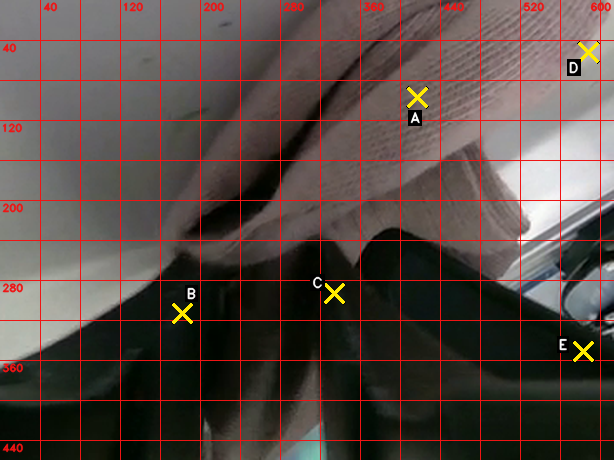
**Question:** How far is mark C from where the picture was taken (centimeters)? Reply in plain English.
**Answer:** The camera is 10.9 centimetres from mark C.

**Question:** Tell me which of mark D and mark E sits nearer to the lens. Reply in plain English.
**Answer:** mark E

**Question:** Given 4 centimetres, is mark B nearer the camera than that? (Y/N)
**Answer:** N

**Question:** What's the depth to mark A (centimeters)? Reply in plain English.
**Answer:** Estimated at 10.8 centimetres.

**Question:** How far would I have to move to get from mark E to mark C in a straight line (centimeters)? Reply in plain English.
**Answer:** approx 6.9 centimetres

